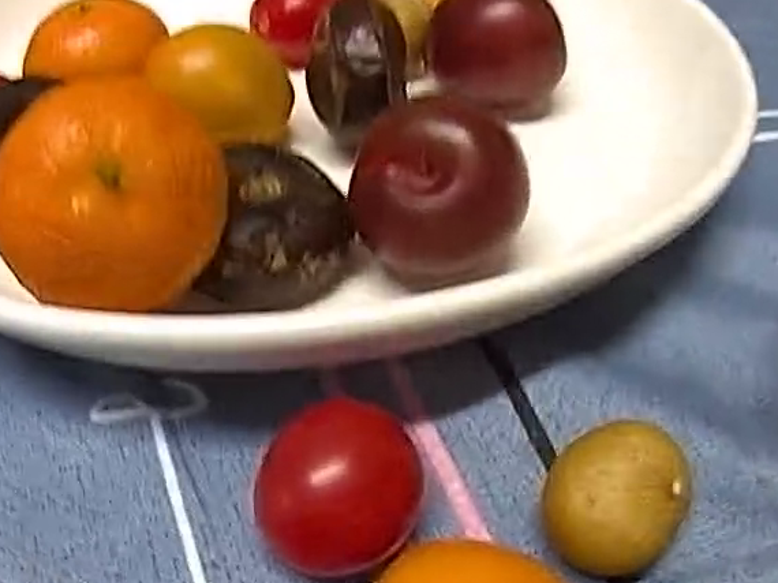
The yellow-green fruit seen at (613, 499) stays where it is. Does the red tomato seen at (337, 488) need to be moved left or right to reach it?
Answer: Right
Based on the image, is the red tomato seen at (337, 488) less than 60 mm across? Answer yes or no.
Answer: Yes
